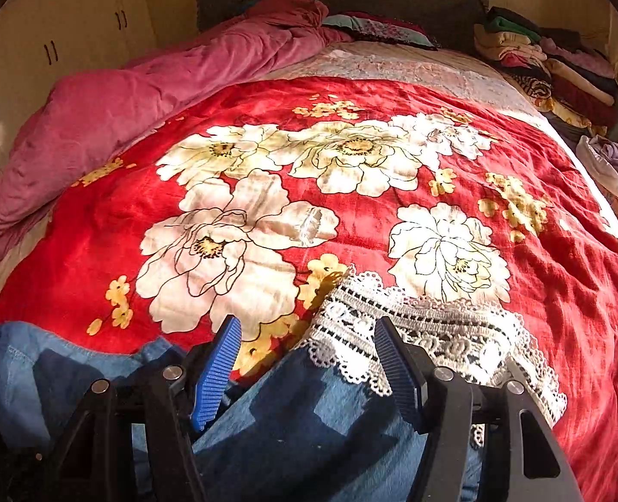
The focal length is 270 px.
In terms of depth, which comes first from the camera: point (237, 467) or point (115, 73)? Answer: point (237, 467)
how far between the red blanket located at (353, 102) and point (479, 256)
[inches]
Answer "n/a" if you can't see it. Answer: 12.8
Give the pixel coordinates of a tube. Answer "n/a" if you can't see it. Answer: n/a
